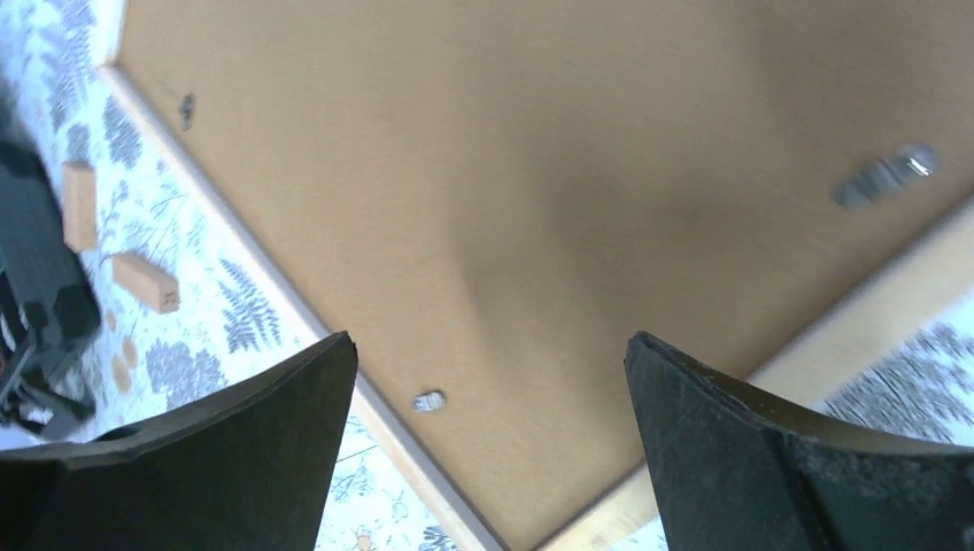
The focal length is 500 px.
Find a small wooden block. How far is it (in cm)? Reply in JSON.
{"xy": [147, 281], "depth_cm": 37.0}
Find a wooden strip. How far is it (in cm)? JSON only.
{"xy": [457, 517], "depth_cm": 23.4}
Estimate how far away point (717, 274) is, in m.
0.165
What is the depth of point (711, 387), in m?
0.095
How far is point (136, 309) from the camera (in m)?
0.419
